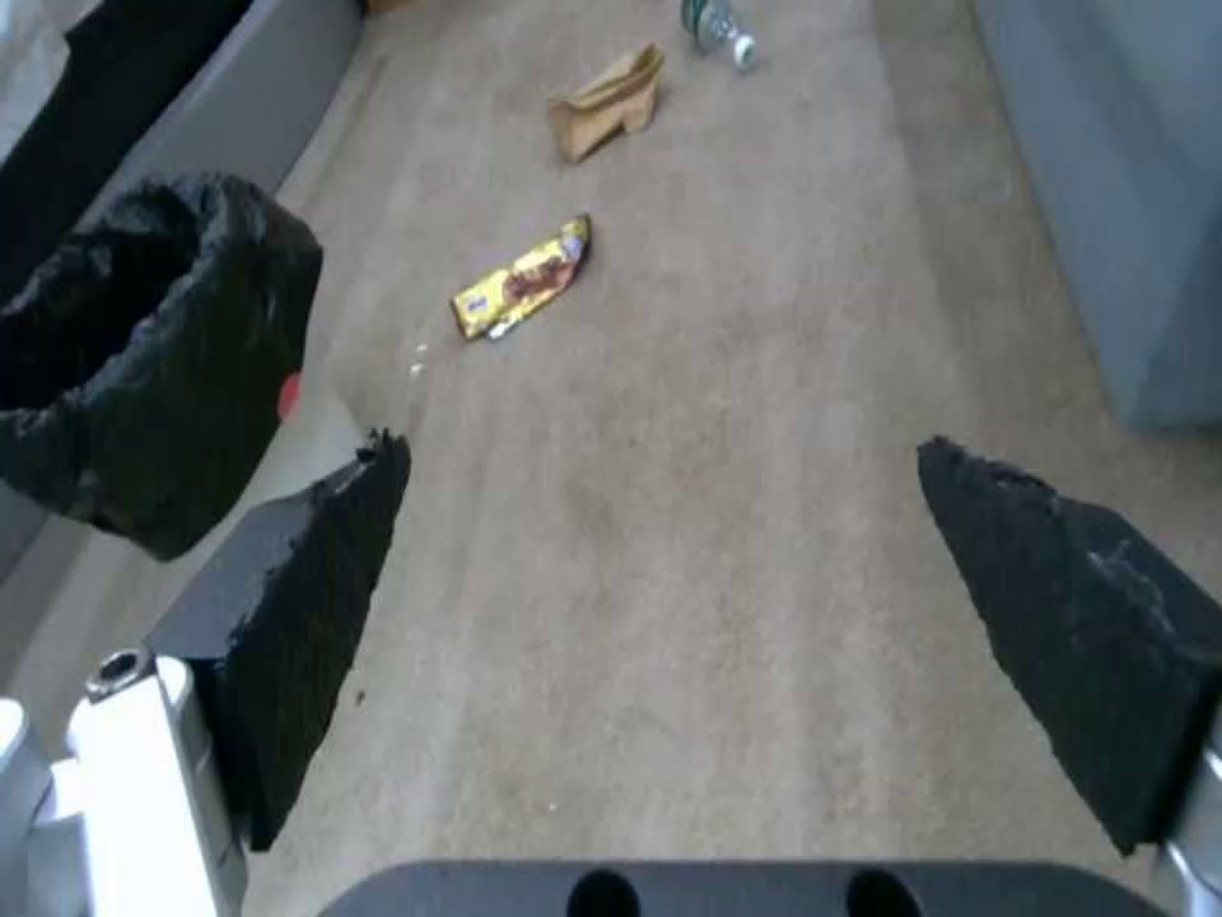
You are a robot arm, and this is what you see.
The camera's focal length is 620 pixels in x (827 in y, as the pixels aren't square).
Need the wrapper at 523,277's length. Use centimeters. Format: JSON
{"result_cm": 18.7}
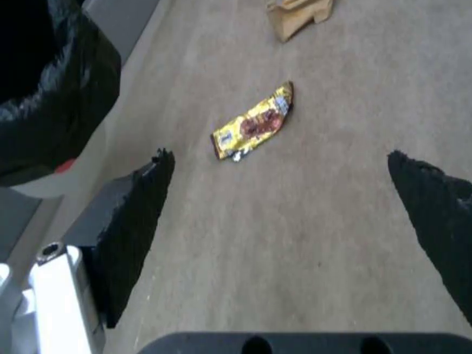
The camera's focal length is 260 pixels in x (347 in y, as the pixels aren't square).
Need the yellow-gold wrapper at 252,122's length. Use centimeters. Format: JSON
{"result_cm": 18.9}
